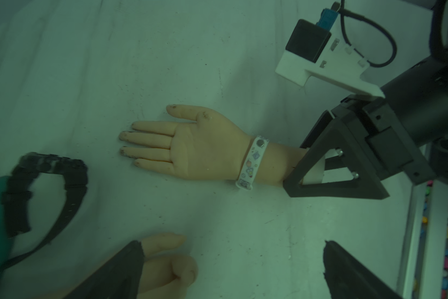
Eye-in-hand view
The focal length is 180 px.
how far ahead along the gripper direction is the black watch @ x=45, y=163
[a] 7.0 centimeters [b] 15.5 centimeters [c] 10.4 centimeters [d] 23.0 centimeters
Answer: [c] 10.4 centimeters
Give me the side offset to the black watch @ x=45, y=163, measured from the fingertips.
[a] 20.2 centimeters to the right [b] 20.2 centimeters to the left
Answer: [b] 20.2 centimeters to the left
